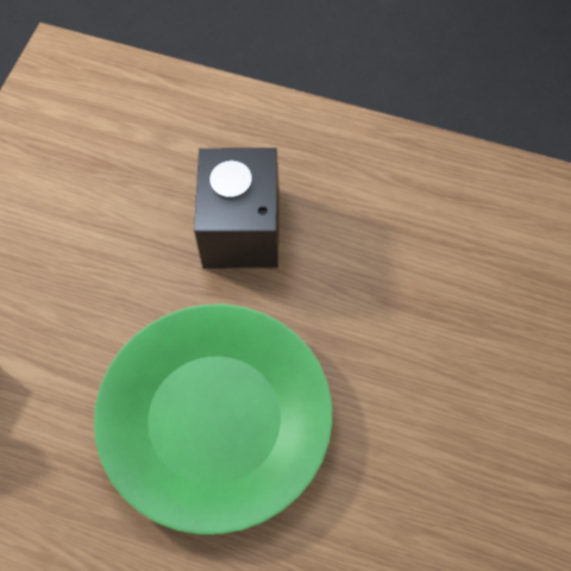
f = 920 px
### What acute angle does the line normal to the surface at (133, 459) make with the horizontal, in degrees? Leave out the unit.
67

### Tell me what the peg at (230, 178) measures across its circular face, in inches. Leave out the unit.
1.3

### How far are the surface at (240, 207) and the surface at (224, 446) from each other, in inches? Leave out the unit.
7.7

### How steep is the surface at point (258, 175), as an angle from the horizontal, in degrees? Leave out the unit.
0

